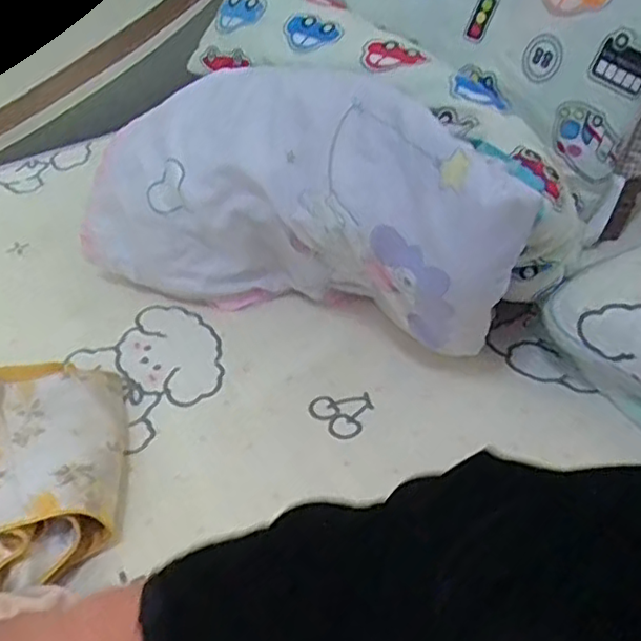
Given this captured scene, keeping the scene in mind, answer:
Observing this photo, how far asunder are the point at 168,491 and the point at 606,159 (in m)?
0.575

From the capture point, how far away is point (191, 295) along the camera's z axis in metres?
0.798

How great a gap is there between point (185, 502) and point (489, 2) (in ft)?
1.956

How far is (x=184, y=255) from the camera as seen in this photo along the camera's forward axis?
2.449ft

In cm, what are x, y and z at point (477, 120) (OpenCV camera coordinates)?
(13.9, -17.7, 60.1)

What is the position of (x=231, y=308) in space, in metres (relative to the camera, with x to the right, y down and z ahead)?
(-0.105, -0.014, 0.806)

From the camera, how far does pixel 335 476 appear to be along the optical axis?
62.7cm

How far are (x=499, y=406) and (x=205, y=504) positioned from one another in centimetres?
29.9

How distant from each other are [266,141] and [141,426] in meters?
0.308

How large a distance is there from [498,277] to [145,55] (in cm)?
87.2

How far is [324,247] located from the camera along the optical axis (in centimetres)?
65.8

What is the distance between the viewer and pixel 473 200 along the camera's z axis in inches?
20.51

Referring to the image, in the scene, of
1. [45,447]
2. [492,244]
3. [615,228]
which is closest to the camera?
[492,244]

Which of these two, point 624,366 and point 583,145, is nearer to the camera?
point 624,366

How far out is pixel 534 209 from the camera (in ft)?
1.732

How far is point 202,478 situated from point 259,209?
0.261 meters

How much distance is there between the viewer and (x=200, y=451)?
0.663 metres

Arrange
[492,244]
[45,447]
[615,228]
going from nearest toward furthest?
[492,244] < [45,447] < [615,228]

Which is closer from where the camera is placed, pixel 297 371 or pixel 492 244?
pixel 492 244

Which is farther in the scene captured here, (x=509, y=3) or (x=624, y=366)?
(x=509, y=3)

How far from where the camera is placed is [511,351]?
73.2 centimetres

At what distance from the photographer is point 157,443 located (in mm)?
672

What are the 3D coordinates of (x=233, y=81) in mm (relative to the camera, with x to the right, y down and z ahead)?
(-90, -247, 705)
